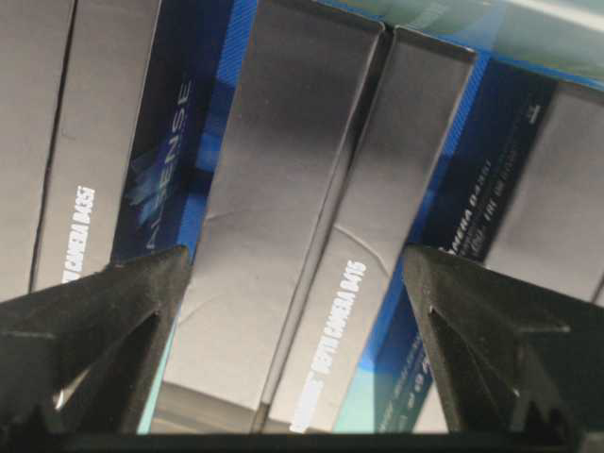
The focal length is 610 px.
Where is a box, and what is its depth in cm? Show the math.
Pixel: (300, 98)
Edge pixels: (207, 206), (324, 237)
Size in pixels = sqrt((324 - 207)^2 + (237 - 206)^2) = 121 px
Actual size ≈ 3.3 cm
Distance = focal length * actual size / size in pixels = 610 * 3.3 / 121 = 16.6 cm
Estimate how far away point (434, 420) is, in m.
0.18
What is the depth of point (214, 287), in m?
0.17
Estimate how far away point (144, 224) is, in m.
0.20
